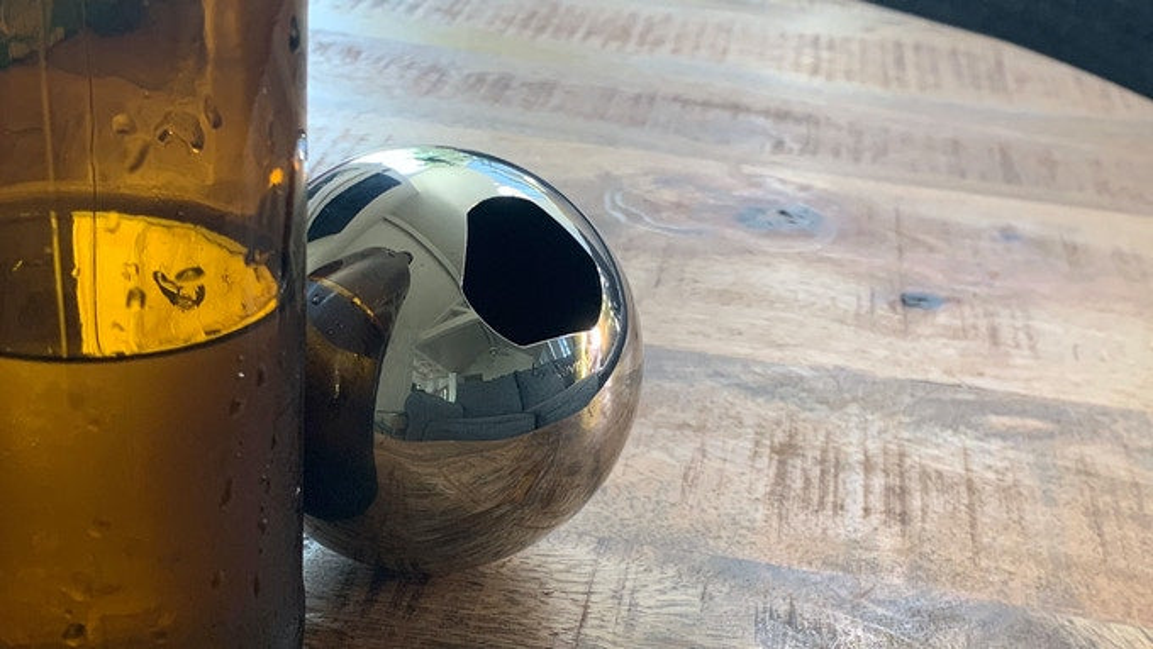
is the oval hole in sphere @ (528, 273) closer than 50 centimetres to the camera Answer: Yes.
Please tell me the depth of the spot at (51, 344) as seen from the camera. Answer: Roughly 28.8 centimetres.
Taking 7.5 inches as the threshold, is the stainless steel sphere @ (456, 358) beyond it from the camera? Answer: Yes.
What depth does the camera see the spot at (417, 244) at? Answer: Roughly 34.4 centimetres.
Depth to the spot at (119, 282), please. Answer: Roughly 29.2 centimetres.
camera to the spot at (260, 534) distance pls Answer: Roughly 30.6 centimetres.
